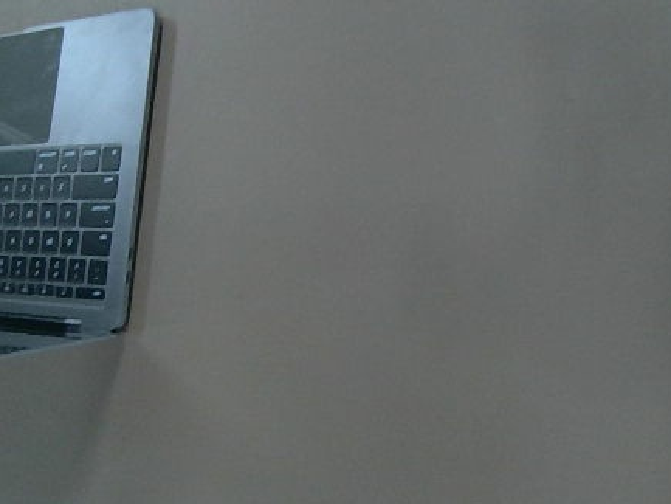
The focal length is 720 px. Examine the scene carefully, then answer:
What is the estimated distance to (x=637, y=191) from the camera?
1.000ft

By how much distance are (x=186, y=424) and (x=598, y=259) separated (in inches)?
9.67

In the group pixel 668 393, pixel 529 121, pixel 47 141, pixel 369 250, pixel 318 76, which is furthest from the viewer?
pixel 47 141

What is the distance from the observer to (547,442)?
315 mm

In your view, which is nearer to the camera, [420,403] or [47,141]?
[420,403]

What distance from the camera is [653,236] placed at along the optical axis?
300 millimetres

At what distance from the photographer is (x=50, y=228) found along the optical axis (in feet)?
1.528

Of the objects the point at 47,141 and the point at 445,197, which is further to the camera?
the point at 47,141

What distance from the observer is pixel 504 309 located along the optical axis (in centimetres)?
32.7

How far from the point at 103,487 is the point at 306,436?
15.1 cm

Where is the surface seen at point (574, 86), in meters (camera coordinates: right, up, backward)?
(0.109, 0.076, -0.321)

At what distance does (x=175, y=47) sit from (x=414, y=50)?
0.164 metres

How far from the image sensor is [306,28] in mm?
395

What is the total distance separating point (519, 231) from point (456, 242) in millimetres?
31

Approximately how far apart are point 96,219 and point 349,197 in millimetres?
170

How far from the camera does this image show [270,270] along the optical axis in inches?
15.43

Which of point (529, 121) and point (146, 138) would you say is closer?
point (529, 121)

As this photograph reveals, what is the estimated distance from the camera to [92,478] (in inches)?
17.65

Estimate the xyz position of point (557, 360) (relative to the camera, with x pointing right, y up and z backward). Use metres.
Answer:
(0.099, -0.048, -0.314)

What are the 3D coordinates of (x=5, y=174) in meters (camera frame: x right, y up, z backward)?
(-0.223, 0.053, -0.495)

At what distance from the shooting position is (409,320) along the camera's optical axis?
13.71 inches

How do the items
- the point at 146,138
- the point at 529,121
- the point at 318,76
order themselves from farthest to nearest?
the point at 146,138 → the point at 318,76 → the point at 529,121

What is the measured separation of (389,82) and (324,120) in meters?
0.041
